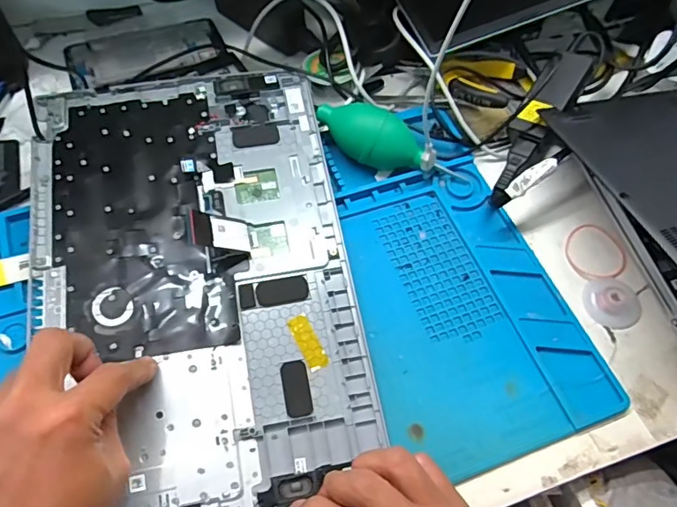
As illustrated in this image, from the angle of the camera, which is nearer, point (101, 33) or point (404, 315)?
point (404, 315)

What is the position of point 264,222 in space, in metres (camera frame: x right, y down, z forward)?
(-0.060, -0.024, 0.417)

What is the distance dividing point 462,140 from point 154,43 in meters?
0.337

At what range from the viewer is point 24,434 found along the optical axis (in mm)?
251

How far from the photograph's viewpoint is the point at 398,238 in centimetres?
44.8

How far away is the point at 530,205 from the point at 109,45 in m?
0.454

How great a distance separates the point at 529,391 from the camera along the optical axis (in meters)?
0.382

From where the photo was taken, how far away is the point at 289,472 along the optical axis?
340 mm

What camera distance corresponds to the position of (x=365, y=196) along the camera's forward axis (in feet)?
1.527

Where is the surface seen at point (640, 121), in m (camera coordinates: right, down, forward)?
(0.267, -0.116, 0.466)

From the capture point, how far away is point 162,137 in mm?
444

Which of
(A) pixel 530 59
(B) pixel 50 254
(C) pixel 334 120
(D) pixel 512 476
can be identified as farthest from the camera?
(A) pixel 530 59

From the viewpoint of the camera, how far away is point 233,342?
376 millimetres

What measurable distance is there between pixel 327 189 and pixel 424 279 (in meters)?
0.110

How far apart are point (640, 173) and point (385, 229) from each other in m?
0.212

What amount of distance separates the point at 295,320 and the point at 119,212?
16.9cm

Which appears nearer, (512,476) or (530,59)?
(512,476)

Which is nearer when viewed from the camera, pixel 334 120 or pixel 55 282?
pixel 55 282

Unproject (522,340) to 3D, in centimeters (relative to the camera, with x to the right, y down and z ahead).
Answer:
(14.3, 6.9, 40.2)

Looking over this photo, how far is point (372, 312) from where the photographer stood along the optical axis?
409 millimetres

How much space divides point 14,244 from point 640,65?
61.6 cm

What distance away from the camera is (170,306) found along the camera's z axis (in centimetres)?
38.3

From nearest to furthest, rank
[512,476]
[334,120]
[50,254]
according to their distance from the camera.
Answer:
[512,476] < [50,254] < [334,120]
